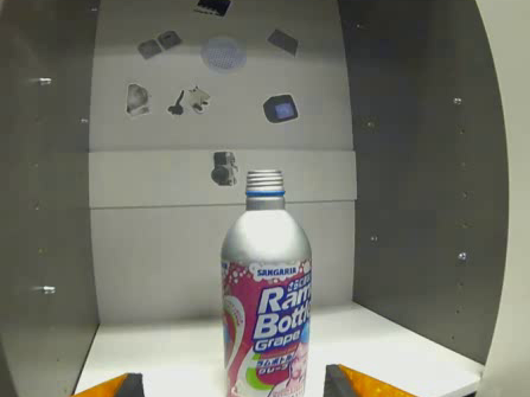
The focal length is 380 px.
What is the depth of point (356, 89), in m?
0.476
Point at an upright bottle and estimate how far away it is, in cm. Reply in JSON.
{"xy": [268, 294], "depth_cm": 23.2}
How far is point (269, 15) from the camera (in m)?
0.493
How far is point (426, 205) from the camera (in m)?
0.344
